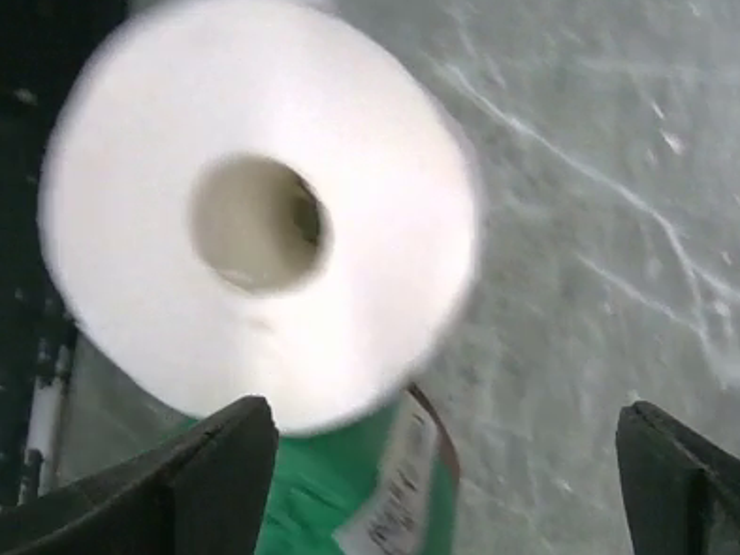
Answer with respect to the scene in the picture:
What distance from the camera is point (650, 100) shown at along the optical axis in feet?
0.886

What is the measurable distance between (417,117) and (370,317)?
5.1 centimetres

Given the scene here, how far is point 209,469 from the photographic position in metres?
0.121

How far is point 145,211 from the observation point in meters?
0.199

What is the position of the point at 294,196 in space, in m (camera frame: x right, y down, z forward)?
(-0.022, -0.024, 0.226)

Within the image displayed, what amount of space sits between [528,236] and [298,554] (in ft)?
0.505

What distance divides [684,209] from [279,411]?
173 mm

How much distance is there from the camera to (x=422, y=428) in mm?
252

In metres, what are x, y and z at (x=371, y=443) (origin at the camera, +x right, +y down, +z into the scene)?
(0.001, 0.049, 0.217)

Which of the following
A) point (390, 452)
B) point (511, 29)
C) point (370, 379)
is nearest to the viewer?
point (370, 379)

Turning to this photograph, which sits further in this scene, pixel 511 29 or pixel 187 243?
pixel 511 29

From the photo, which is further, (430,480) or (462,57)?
(462,57)

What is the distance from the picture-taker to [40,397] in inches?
12.74

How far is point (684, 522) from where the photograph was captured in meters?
0.096

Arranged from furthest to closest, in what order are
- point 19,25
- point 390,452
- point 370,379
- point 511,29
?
point 19,25 > point 511,29 > point 390,452 > point 370,379

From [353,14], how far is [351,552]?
0.638ft

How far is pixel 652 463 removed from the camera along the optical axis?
0.372 ft

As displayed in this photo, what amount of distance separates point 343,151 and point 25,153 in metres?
0.173

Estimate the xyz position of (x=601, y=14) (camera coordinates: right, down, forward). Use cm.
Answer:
(8.5, -9.7, 26.9)

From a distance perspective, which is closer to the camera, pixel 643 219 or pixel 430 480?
pixel 430 480

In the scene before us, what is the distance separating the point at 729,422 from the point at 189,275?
0.215 metres

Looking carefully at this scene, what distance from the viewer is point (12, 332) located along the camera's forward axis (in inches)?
12.60

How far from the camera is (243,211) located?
0.692 ft
